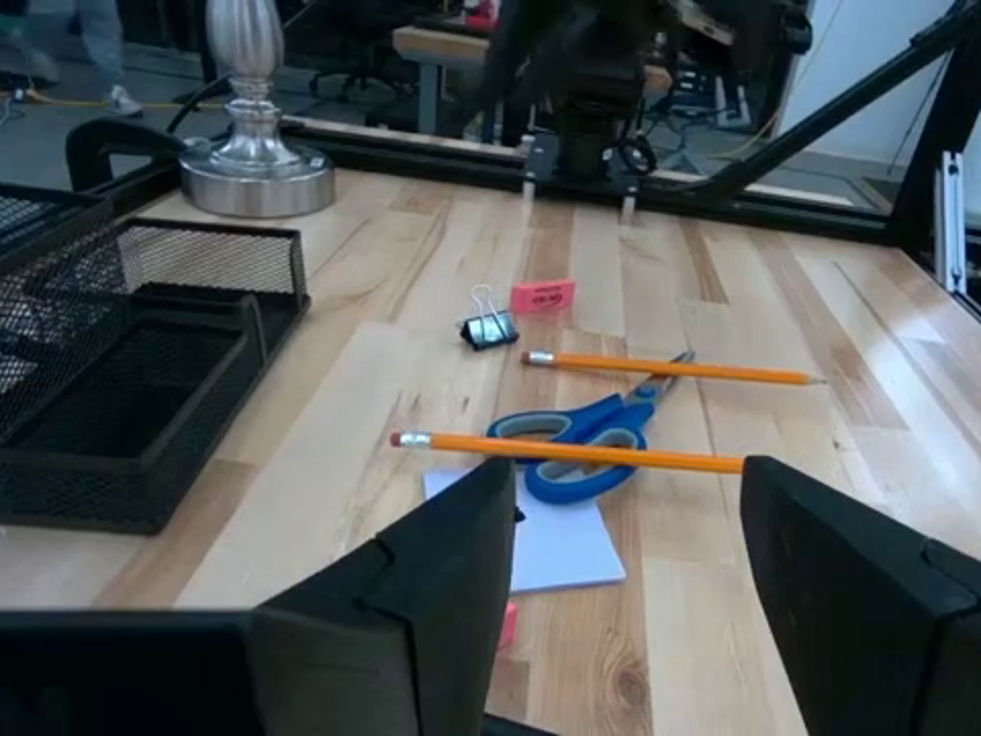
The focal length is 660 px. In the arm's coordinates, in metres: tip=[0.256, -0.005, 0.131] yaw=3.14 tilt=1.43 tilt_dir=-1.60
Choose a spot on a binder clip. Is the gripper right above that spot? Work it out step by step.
Binder clip: pixel (491, 330)
Where the gripper would land: below the picture
Offset right in the picture ≈ -0.046 m
Offset up in the picture ≈ 0.306 m
Picture right, in the arm's axes = (cos(yaw), sin(yaw)) = (cos(3.14), sin(3.14)) = (-1.000, 0.002)
Picture up, in the arm's axes = (-sin(yaw), cos(yaw)) = (-0.002, -1.000)
Move = offset right · picture right + offset up · picture up = -0.046 · (-1.000, 0.002) + 0.306 · (-0.002, -1.000) = (0.045, -0.306) m
Goal = tip + move = (0.256, -0.005) + (0.045, -0.306) = (0.301, -0.311) m
Distance to move = √(0.045² + (-0.306)²) = 0.309 m
Lined up (within 0.02 m)? 0.309 ≥ 0.02, so no
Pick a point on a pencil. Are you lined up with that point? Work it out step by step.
Pencil: pixel (569, 448)
Where the gripper would land: below the picture
Offset right in the picture ≈ 0.004 m
Offset up in the picture ≈ 0.173 m
Picture right, in the arm's axes = (cos(yaw), sin(yaw)) = (cos(3.14), sin(3.14)) = (-1.000, 0.002)
Picture up, in the arm's axes = (-sin(yaw), cos(yaw)) = (-0.002, -1.000)
Move = offset right · picture right + offset up · picture up = 0.004 · (-1.000, 0.002) + 0.173 · (-0.002, -1.000) = (-0.004, -0.173) m
Goal = tip + move = (0.256, -0.005) + (-0.004, -0.173) = (0.252, -0.178) m
Distance to move = √((-0.004)² + (-0.173)²) = 0.173 m
Lined up (within 0.02 m)? 0.173 ≥ 0.02, so no
